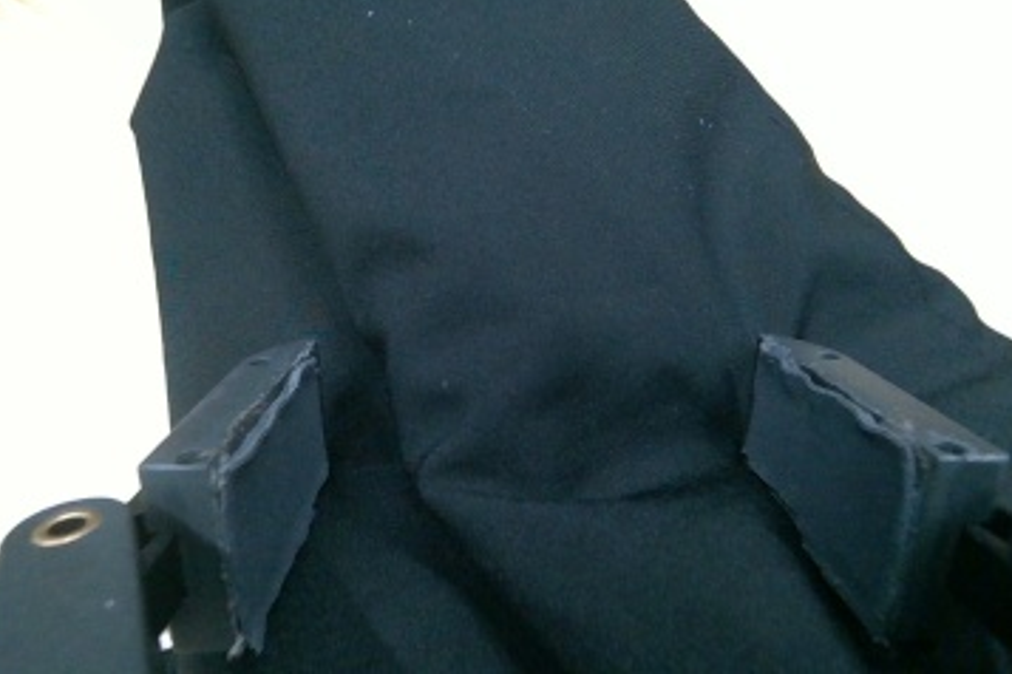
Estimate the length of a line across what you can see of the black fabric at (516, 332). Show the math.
Real size ≈ 17.3 cm
Edges: (165, 332), (993, 332)
Size in the image = 993 - 165 = 828 px
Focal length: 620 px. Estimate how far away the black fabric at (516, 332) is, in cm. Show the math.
Depth = focal length × real size / size in the image = 620 × 17.3 / 828 = 13.0 cm
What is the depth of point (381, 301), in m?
0.119
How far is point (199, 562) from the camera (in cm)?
6.6
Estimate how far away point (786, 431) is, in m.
0.089
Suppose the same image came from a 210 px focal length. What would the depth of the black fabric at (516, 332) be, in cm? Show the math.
Depth = focal length × real size / size in the image = 210 × 17.3 / 828 = 4.4 cm
